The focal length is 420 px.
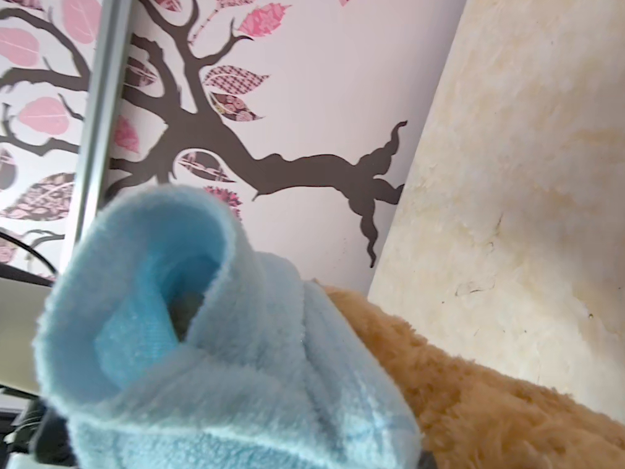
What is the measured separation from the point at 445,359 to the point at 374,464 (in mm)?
60

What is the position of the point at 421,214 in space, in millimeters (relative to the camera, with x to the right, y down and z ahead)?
(155, -27, 568)

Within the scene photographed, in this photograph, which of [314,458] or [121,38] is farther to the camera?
[121,38]

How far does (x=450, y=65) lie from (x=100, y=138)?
1.642 feet

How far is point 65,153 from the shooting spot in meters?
0.683

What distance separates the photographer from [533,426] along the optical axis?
0.099 meters

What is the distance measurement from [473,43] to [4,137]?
0.646m

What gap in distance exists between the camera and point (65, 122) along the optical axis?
671 mm

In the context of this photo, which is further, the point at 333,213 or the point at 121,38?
the point at 333,213

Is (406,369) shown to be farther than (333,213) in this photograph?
No

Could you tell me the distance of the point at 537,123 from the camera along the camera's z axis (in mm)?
358

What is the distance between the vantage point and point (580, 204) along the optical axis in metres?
0.282

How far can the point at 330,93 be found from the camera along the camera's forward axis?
0.684 metres

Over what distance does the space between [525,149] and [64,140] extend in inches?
24.49

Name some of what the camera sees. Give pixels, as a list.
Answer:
- shirt (138, 298)

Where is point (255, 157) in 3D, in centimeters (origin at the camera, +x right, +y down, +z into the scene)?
(-8.3, -11.5, 70.5)

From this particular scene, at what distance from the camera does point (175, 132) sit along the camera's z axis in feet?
2.251

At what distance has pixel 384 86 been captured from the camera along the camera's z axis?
26.96 inches
